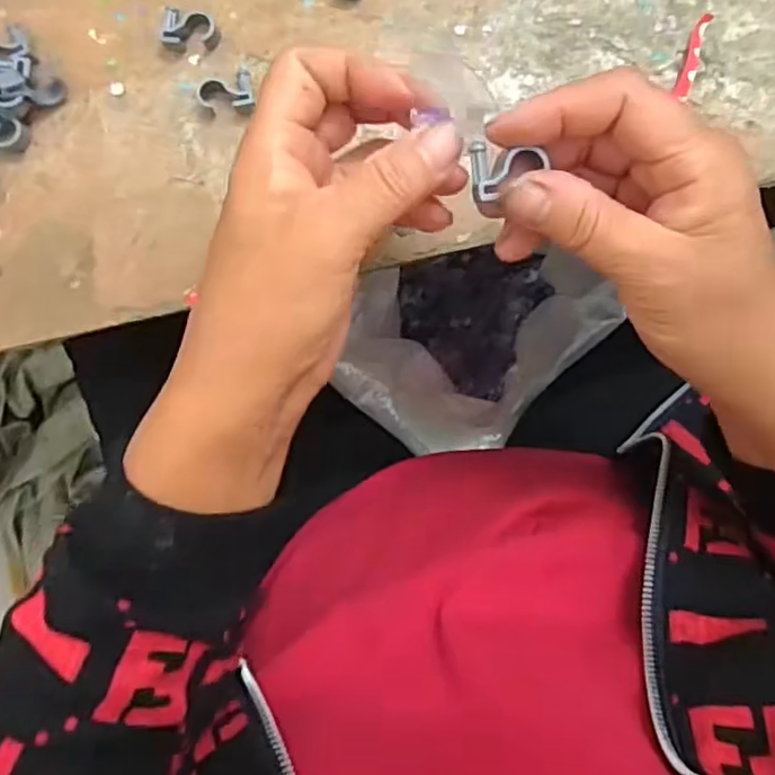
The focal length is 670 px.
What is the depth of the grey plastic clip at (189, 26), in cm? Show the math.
Edge pixels: (159, 33), (218, 33)
Real size ≈ 2.7 cm
Size in the image = 218 - 159 = 59 px
Depth = focal length × real size / size in the image = 670 × 2.7 / 59 = 30.7 cm
